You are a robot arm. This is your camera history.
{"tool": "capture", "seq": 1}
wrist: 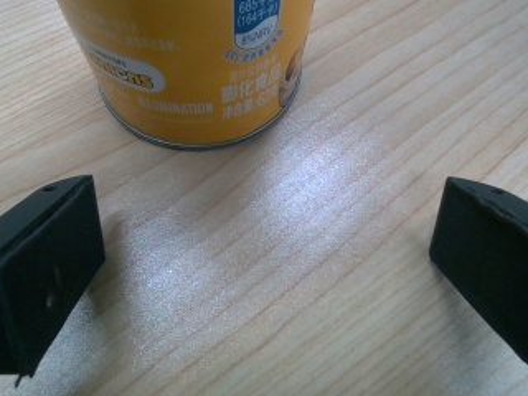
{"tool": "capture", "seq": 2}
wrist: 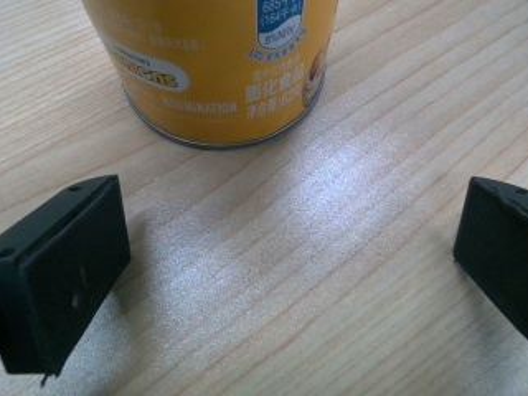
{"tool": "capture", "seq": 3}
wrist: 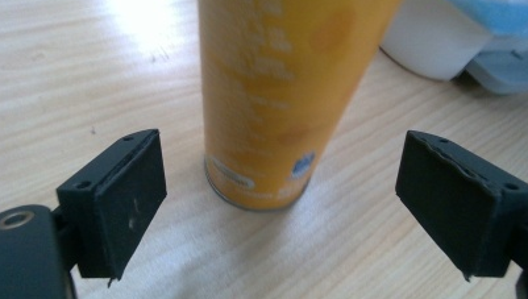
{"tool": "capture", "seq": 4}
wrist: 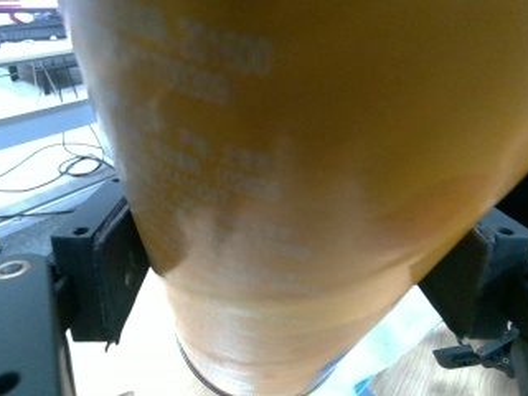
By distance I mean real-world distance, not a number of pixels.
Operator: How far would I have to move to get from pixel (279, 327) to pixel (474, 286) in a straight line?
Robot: 46 millimetres
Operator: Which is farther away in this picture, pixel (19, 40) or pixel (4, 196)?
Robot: Pixel (4, 196)
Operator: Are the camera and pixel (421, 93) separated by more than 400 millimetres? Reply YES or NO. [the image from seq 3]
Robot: NO
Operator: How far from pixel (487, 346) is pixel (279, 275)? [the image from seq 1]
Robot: 55 millimetres
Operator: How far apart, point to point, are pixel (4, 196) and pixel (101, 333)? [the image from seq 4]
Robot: 2029 millimetres
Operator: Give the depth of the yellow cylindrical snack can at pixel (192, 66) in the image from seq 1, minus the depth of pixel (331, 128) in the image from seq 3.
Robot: -45 millimetres
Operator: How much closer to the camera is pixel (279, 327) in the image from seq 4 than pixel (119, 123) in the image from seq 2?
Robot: 39 millimetres
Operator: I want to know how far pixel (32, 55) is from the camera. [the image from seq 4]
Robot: 1185 millimetres
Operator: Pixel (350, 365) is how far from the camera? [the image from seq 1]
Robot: 90 millimetres
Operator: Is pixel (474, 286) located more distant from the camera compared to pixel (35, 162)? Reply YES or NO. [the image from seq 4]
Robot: NO
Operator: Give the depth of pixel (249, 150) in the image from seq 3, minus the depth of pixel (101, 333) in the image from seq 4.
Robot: 41 millimetres
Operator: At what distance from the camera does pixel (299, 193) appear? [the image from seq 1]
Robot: 107 millimetres
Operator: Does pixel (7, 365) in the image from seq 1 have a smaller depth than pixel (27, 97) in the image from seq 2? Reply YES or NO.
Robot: YES
